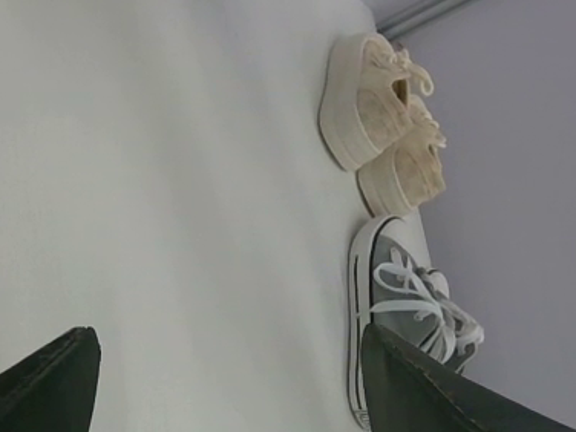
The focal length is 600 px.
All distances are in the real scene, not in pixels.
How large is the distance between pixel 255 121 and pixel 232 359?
238mm

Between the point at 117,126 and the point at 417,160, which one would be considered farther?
the point at 417,160

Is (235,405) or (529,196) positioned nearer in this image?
(235,405)

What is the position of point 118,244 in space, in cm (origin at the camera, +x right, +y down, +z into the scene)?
(-10.7, 1.8, 37.0)

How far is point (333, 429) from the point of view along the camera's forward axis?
0.515m

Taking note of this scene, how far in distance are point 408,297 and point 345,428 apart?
145mm

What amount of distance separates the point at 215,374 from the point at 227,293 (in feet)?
0.219

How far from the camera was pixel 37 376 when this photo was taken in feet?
0.334

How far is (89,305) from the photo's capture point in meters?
0.335

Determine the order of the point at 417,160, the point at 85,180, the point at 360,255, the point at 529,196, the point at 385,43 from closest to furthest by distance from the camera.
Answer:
the point at 85,180 → the point at 360,255 → the point at 417,160 → the point at 385,43 → the point at 529,196

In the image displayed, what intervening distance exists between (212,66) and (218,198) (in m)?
0.131

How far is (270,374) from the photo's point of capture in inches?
18.20

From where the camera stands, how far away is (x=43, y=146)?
13.53 inches

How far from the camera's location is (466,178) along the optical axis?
938 millimetres

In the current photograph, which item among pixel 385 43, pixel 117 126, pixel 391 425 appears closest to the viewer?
pixel 391 425

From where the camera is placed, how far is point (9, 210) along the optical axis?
1.015 ft

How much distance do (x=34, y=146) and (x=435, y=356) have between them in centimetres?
41.8

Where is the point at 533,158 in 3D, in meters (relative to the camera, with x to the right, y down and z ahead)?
(0.345, -0.079, 0.893)

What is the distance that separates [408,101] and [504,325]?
0.358 metres

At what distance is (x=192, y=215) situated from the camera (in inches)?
17.45

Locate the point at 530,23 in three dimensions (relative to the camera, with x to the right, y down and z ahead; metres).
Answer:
(0.351, -0.279, 0.936)

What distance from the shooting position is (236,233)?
0.486 m

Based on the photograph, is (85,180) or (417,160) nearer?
(85,180)
